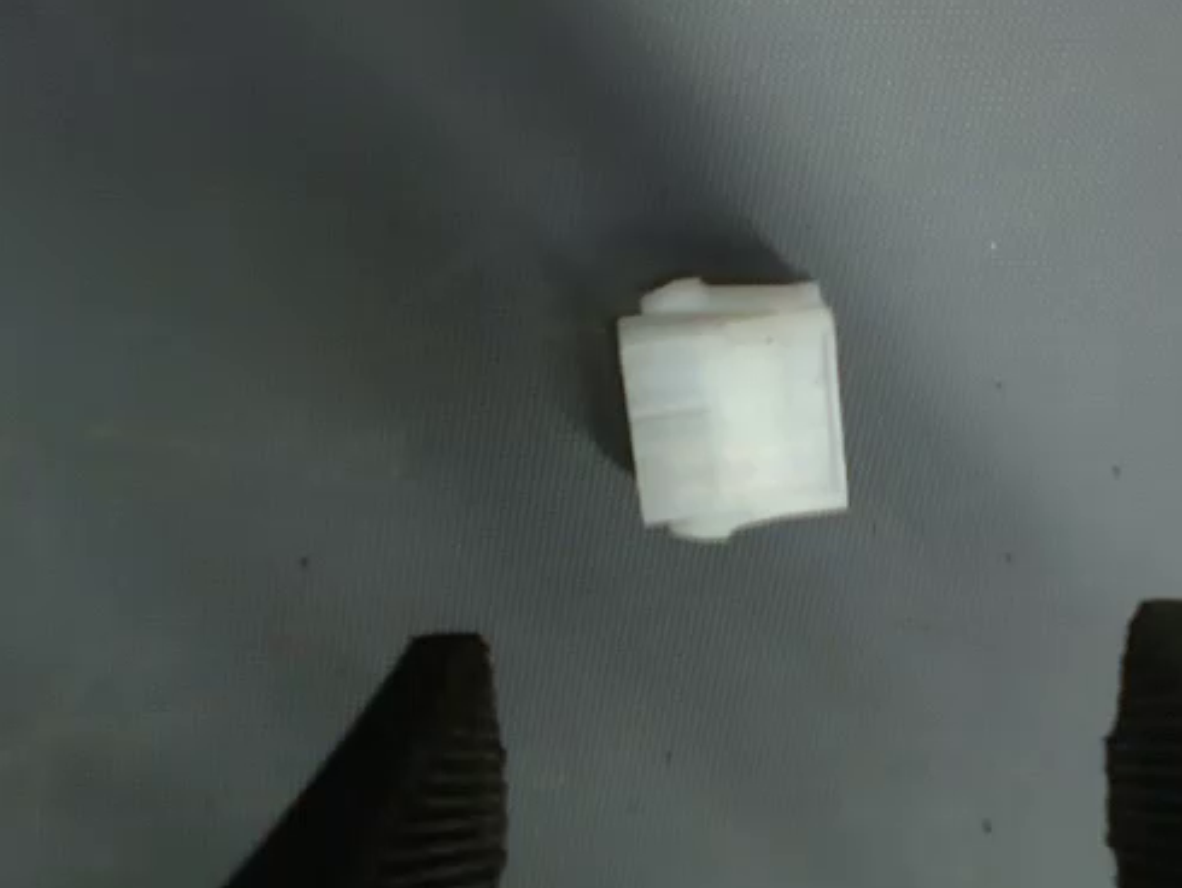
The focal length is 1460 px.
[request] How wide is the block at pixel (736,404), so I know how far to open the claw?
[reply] It's about 2.4 cm across.
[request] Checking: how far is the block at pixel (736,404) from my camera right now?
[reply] I'd estimate 16.3 cm.
